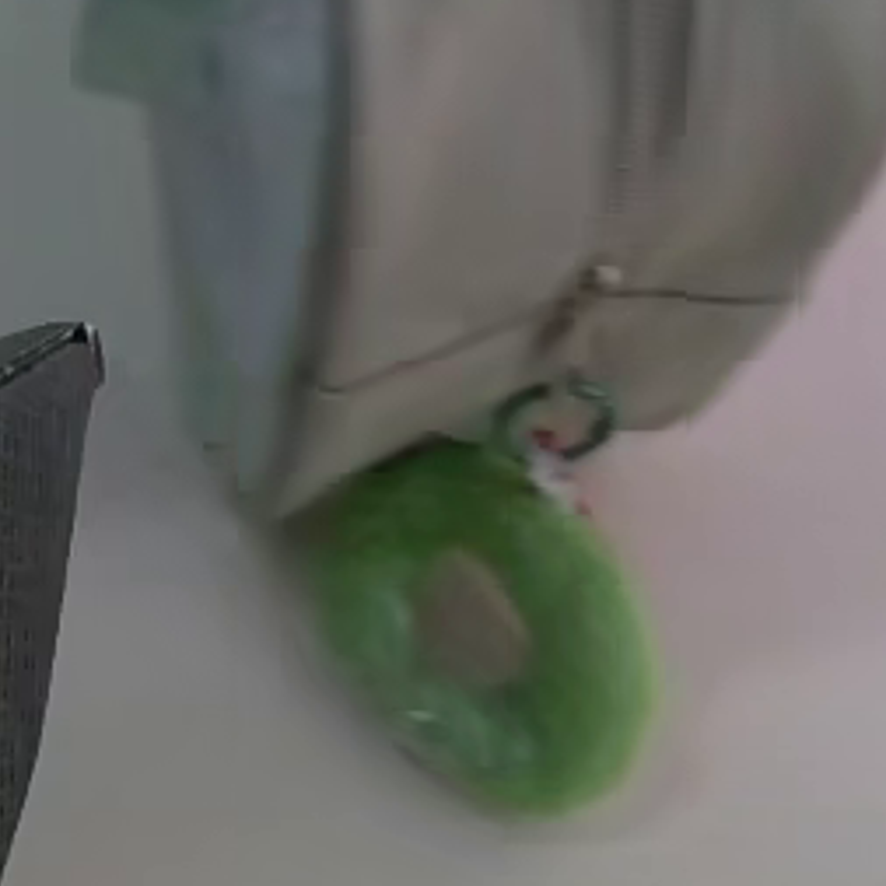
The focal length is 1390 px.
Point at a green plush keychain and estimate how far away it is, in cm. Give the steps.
Position in the image: (418, 628)
Opposite edges: (390, 725), (588, 526)
Size in pixels = √((588 - 390)² + (725 - 526)²) = 281 px
True size ≈ 5.1 cm
Depth = focal length · true size / size in pixels = 1390 · 5.1 / 281 = 25.2 cm
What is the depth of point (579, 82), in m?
0.187
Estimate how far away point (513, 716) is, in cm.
24.6
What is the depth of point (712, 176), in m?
0.200
